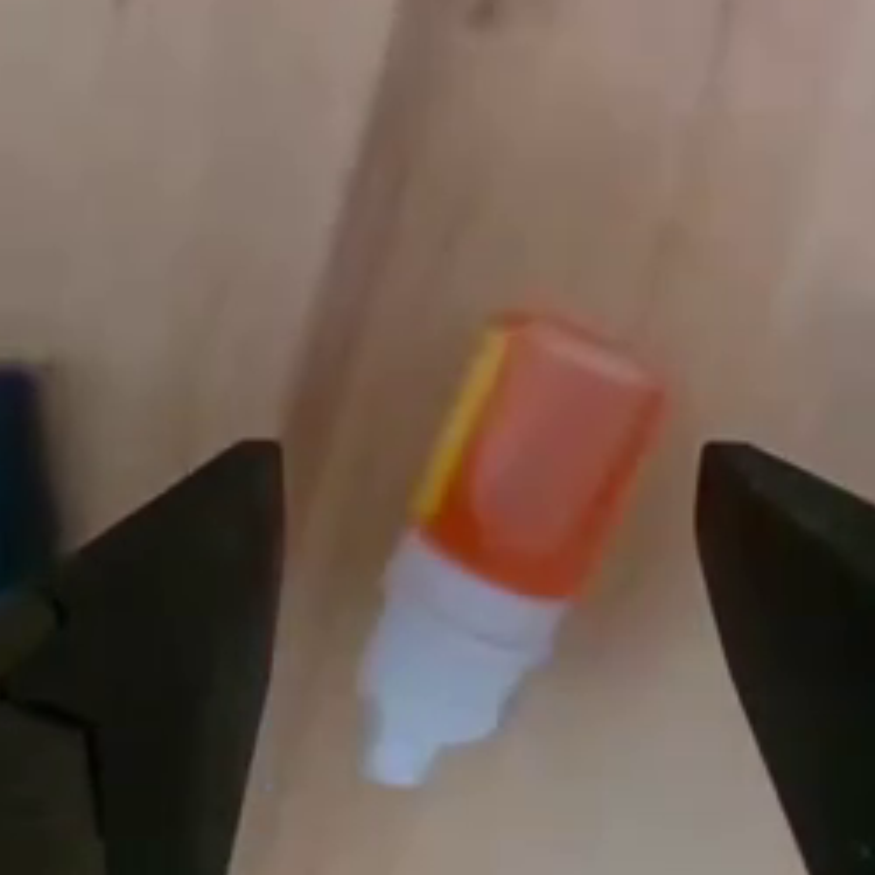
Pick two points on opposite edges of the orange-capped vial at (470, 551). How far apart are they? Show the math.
True size ≈ 1.7 cm
Opposite edges: (413, 527), (571, 595)
Size in pixels = √((571 − 413)² + (595 − 527)²) = 172 px
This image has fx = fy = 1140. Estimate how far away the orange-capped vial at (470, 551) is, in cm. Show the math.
Distance from the camera = focal length × true size ÷ size in pixels = 1140 × 1.7 ÷ 172 = 11.3 cm
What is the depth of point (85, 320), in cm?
12.6
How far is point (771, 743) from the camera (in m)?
0.091
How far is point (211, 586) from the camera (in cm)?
8.1
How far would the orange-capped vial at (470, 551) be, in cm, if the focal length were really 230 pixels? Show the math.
Distance from the camera = focal length × true size ÷ size in pixels = 230 × 1.7 ÷ 172 = 2.3 cm
